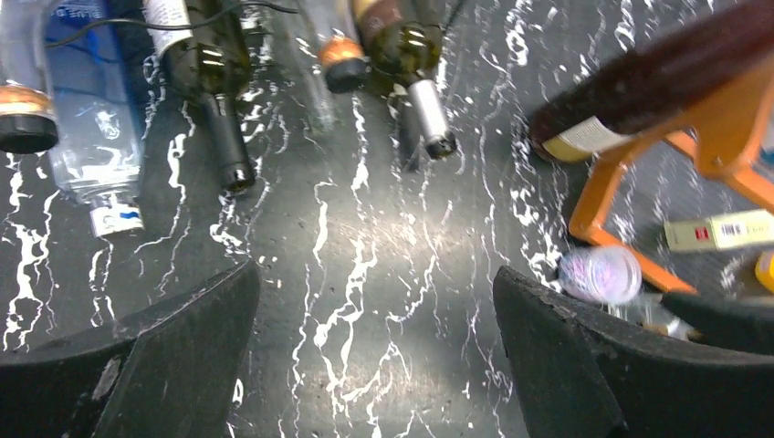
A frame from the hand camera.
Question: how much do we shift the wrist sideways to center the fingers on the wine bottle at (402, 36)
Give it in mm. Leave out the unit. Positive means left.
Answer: -22

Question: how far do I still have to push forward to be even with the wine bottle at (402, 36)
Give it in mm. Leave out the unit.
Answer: 279

